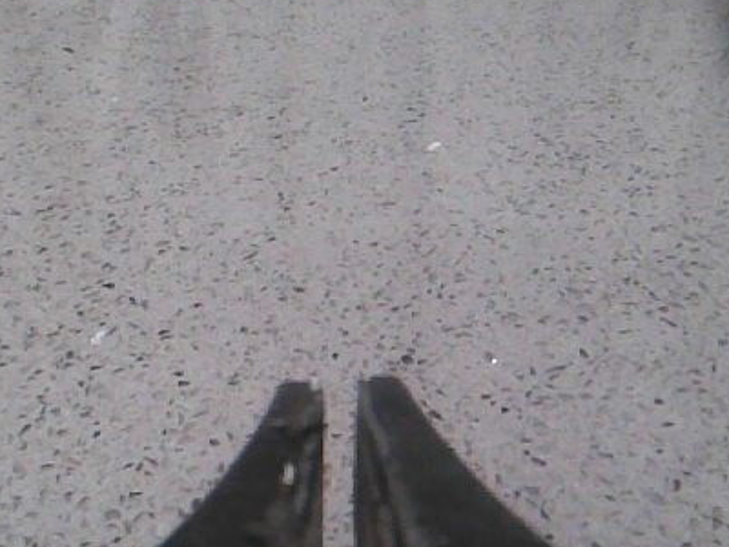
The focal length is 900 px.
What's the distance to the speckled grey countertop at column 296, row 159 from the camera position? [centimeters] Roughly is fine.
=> As far as I can tell, the speckled grey countertop at column 296, row 159 is 26cm from the camera.
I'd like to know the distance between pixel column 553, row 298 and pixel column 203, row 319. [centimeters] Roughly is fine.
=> The Euclidean distance from pixel column 553, row 298 to pixel column 203, row 319 measures 8cm.
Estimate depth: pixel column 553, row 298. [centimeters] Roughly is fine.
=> From the lens, pixel column 553, row 298 is about 21cm away.
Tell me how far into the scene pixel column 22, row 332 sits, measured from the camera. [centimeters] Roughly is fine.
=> The range from the camera to pixel column 22, row 332 is 20cm.
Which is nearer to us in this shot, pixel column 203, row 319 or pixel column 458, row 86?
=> Between pixel column 203, row 319 and pixel column 458, row 86, the one closer to the camera is pixel column 203, row 319.
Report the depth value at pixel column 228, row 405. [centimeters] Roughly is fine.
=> Pixel column 228, row 405 appears at a camera distance of 18cm.
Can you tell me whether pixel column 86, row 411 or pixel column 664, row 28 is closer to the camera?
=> Comparing pixel column 86, row 411 and pixel column 664, row 28, the smaller distance from the camera belongs to pixel column 86, row 411.
